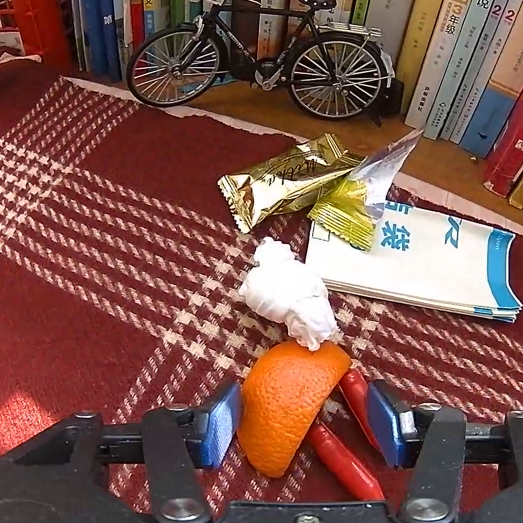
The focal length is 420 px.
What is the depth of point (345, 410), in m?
0.179
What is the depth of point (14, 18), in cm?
22.1
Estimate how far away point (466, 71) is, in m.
0.240
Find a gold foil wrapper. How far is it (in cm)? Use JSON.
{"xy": [286, 183], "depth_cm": 21.3}
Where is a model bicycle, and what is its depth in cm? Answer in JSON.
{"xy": [336, 72], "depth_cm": 25.5}
